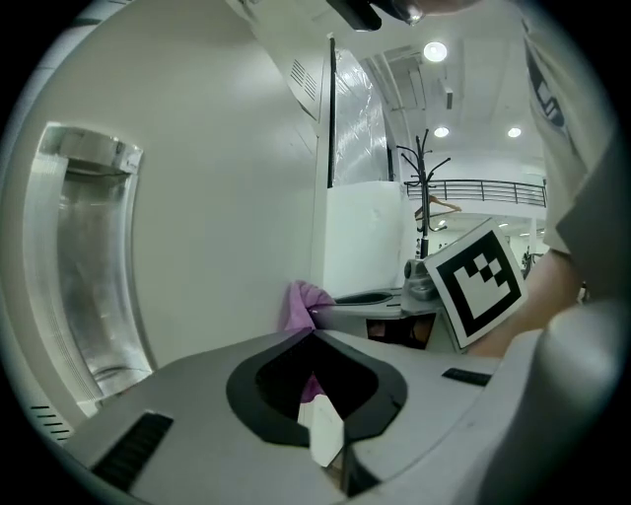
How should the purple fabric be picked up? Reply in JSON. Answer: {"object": "purple fabric", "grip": "pinch a loose fold gently", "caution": "lift slowly so it does not snag"}
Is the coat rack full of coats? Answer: No, the coat rack has no coats on it, though a hanger can be seen.
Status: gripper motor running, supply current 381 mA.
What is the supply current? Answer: The supply current is 381 mA.
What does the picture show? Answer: A fisheye view shows a gripper beside a pale panel with a recessed metal handle, with purple fabric, a person's arm, a black-and-white marker and a coat rack in a bright indoor space.
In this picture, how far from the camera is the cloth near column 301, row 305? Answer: 15 centimeters
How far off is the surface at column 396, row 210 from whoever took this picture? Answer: 18 centimeters
